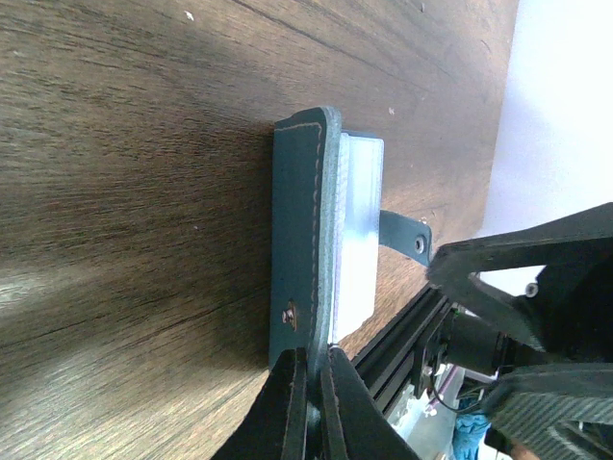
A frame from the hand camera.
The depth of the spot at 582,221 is 13 centimetres.
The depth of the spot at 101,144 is 9 centimetres.
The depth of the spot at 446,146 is 36 centimetres.
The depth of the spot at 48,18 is 8 centimetres.
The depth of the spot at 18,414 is 8 centimetres.
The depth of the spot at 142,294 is 10 centimetres.
